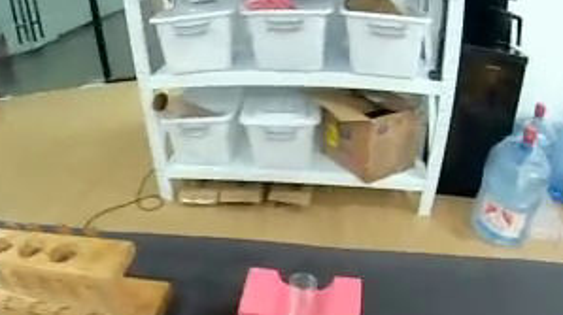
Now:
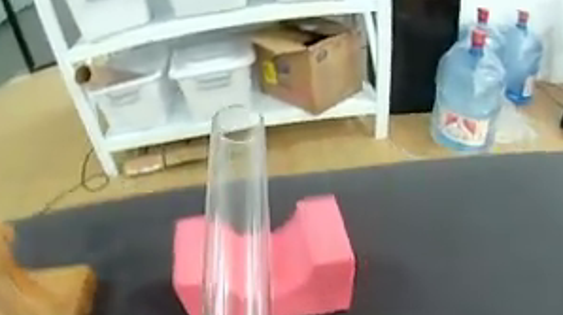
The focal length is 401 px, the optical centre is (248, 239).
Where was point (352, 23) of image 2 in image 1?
[416, 102]
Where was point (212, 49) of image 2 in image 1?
[283, 104]
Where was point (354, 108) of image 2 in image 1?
[403, 182]
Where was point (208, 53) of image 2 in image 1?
[279, 107]
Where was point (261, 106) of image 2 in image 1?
[319, 165]
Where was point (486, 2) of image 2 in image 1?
[544, 98]
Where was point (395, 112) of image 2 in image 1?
[441, 192]
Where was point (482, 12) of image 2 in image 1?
[540, 107]
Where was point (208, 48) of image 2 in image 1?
[280, 101]
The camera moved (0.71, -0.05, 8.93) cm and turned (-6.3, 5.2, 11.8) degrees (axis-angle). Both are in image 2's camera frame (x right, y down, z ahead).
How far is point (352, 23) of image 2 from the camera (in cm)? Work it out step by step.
Match in image 1: (416, 102)
Lens distortion: too large to triangulate
Depth: about 132.1 cm
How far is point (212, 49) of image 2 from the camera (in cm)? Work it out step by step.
Match in image 1: (283, 104)
Lens distortion: too large to triangulate
Depth: about 138.4 cm
